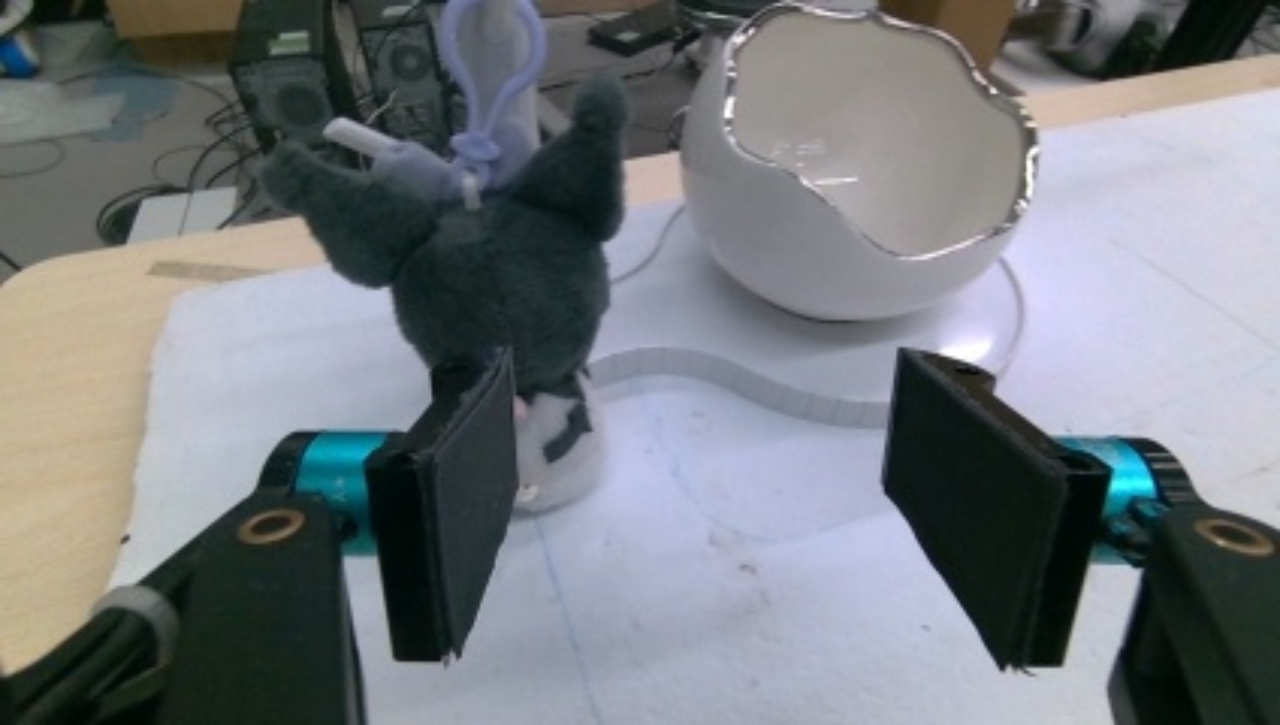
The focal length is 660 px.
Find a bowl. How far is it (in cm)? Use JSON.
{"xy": [861, 167], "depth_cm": 30.1}
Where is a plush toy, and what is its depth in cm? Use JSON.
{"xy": [484, 273], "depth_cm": 16.8}
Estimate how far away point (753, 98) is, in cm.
27.3
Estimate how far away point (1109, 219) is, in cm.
36.8
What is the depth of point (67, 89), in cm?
187.4
